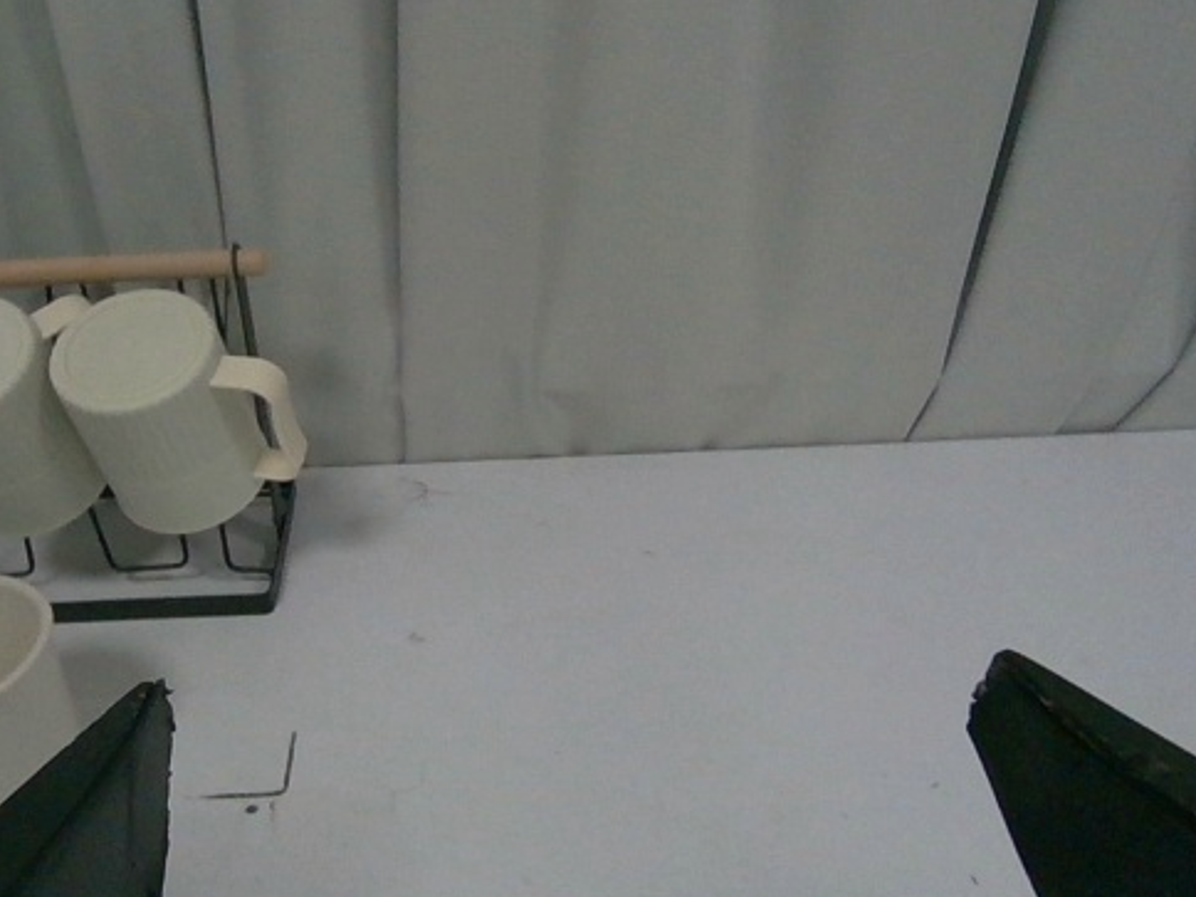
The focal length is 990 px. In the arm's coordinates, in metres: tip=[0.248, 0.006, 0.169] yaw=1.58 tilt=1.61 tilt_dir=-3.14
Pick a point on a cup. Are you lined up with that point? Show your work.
Cup: at (151, 391)
Going straight down, the gripper lands: below the picture
Gap right in the picture ≈ -0.143 m
Gap up in the picture ≈ 0.315 m
Picture right, in the arm's axes = (cos(yaw), sin(yaw)) = (cos(1.58), sin(1.58)) = (-0.009, 1.000)
Picture up, in the arm's axes = (-sin(yaw), cos(yaw)) = (-1.000, -0.009)
Move = gap right × picture right + gap up × picture up = -0.143 × (-0.009, 1.000) + 0.315 × (-1.000, -0.009) = (-0.314, -0.146) m
Target = tip + move = (0.248, 0.006) + (-0.314, -0.146) = (-0.066, -0.140) m
Length of the move = √((-0.314)² + (-0.146)²) = 0.346 m
Lined up (within 0.02 m)? 0.346 ≥ 0.02, so no
